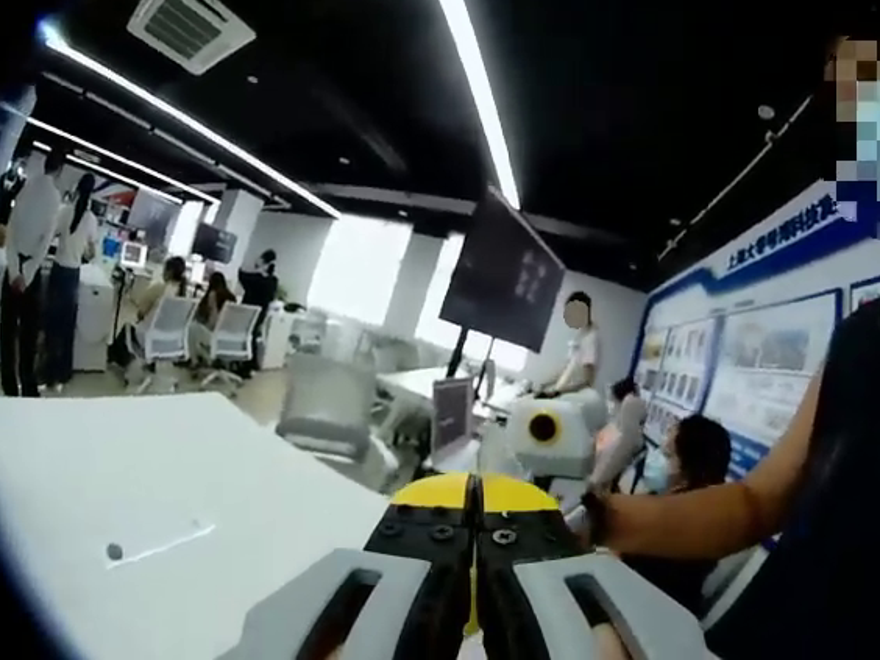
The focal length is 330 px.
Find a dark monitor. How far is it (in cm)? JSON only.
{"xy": [506, 284], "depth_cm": 92.5}
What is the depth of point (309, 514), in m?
0.581
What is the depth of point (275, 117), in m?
2.634
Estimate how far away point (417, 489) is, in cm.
9.2
